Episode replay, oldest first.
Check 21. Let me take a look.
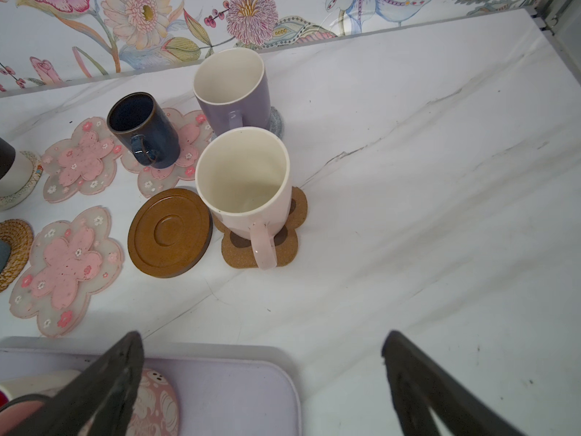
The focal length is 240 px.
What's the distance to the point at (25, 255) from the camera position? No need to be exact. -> 30 cm
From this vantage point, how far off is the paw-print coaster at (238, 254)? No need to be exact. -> 28 cm
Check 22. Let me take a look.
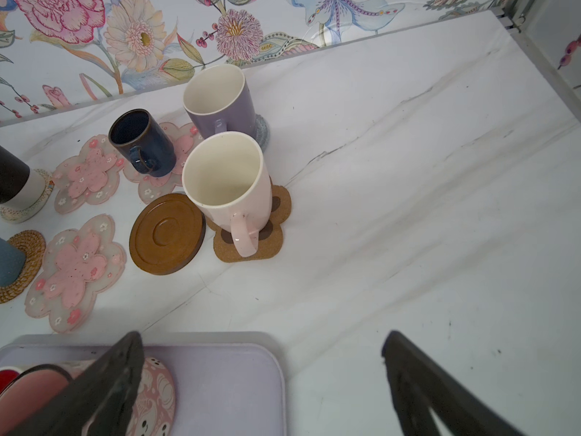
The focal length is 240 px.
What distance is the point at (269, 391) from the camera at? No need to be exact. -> 24 cm
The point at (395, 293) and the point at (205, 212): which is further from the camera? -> The point at (395, 293)
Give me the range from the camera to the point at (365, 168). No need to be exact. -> 33 cm
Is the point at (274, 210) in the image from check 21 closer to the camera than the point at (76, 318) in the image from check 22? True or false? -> True
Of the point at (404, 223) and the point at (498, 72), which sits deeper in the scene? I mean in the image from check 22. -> The point at (498, 72)
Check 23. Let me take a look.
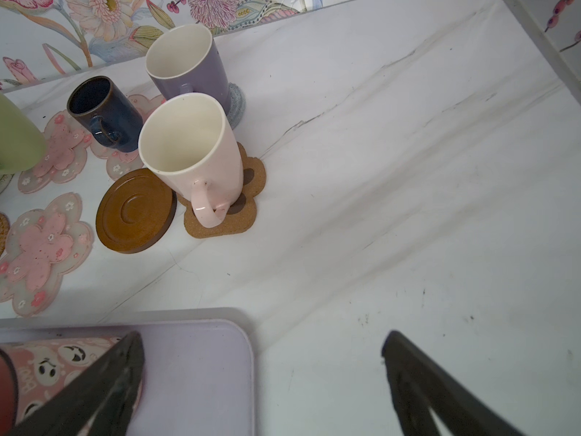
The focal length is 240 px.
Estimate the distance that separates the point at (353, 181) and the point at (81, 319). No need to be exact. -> 35 cm
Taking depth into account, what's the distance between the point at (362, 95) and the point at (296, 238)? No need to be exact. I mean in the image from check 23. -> 20 cm
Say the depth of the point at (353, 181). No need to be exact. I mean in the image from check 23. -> 29 cm
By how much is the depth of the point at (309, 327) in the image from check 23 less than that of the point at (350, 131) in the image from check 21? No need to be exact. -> 10 cm
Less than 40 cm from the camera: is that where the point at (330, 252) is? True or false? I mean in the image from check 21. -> True
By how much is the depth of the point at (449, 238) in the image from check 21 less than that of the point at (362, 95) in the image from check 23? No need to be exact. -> 5 cm
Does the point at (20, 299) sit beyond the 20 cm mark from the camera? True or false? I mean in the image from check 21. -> True
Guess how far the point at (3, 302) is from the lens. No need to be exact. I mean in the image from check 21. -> 28 cm
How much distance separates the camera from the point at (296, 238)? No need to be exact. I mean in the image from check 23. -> 27 cm
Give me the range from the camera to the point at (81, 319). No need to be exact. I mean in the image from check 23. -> 26 cm
